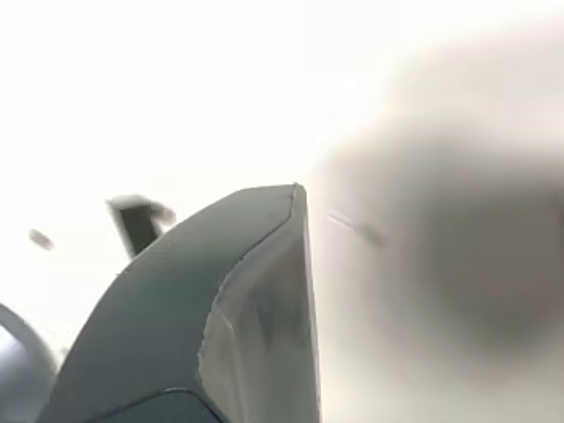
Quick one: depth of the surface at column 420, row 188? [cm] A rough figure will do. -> Roughly 25cm from the viewpoint.
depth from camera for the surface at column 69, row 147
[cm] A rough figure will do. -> Looks like 27cm.
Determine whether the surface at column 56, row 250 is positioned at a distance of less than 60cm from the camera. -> yep
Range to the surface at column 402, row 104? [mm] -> Approximately 241mm.
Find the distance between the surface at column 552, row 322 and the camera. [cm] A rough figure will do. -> Its depth is about 26cm.
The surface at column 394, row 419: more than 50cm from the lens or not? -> nope
